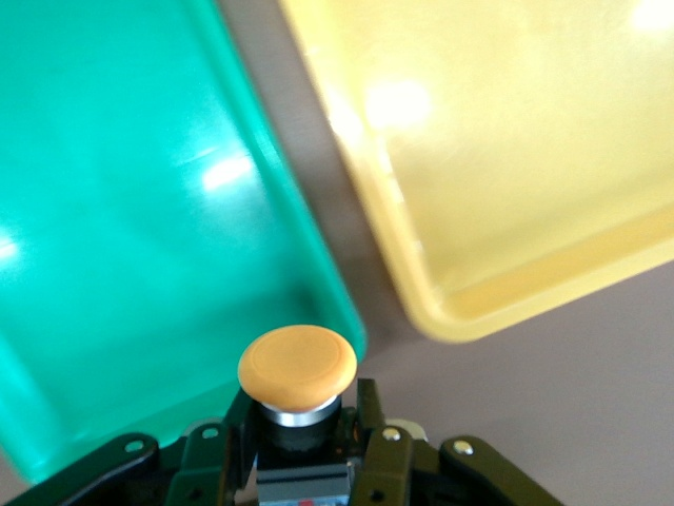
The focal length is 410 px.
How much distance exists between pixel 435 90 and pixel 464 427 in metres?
0.24

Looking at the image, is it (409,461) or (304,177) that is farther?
(304,177)

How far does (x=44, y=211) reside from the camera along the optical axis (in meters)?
0.26

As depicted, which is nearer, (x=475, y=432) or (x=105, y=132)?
(x=105, y=132)

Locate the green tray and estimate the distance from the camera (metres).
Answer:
[126,211], 0.264 metres

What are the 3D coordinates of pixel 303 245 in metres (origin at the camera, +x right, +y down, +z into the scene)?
(-0.023, -0.006, 0.262)

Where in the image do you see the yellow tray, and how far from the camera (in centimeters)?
(506, 159), 26.6 centimeters

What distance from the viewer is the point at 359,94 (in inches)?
9.91

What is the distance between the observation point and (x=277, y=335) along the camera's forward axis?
153mm

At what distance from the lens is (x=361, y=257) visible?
10.92 inches

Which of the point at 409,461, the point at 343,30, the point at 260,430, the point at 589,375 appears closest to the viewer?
the point at 409,461

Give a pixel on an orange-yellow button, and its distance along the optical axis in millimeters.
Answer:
[296,369], 137 millimeters

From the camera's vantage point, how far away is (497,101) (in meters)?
0.26

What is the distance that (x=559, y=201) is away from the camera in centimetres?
27.4

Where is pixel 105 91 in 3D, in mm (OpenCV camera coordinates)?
(-143, -100, 248)

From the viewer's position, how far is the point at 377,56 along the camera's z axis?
0.25 meters

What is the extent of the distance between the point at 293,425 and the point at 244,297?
0.510ft

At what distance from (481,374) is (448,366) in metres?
0.03

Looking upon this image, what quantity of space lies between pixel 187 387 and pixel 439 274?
0.645 ft

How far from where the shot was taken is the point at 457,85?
255 millimetres
